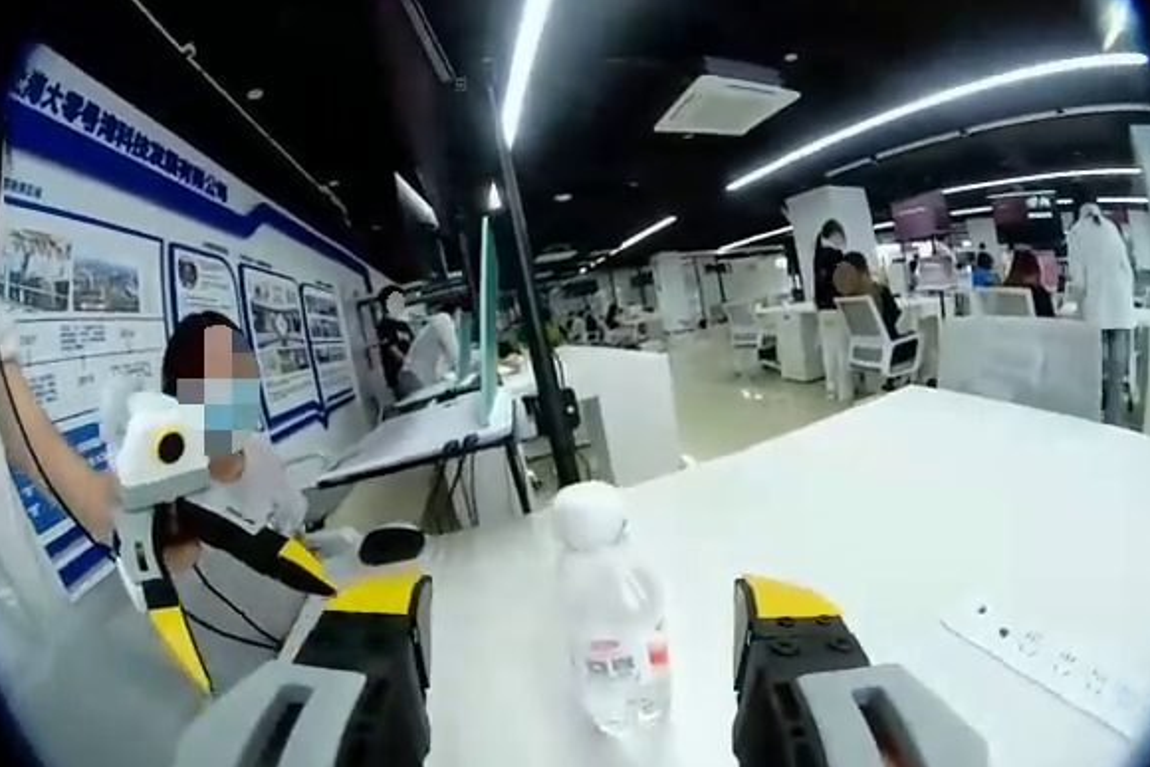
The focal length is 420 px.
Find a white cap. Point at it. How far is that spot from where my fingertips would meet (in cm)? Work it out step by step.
Where the fingertips would meet: at (614, 568), depth: about 12.8 cm
White cap: at (587, 510), depth: about 18.3 cm
Forward = object depth - fingertip depth = 18.3 - 12.8 = 5.5 cm
Right of the fingertips: about -0.7 cm
Down from the fingertips: about -0.5 cm
Total distance = sqrt(forward^2 + right^2 + down^2) = sqrt(5.5^2 + (-0.7)^2 + (-0.5)^2) = 5.6 cm
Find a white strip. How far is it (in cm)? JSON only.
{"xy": [804, 153], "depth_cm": 343.4}
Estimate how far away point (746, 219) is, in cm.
515.8
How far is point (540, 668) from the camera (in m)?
0.282
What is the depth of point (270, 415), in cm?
219.6
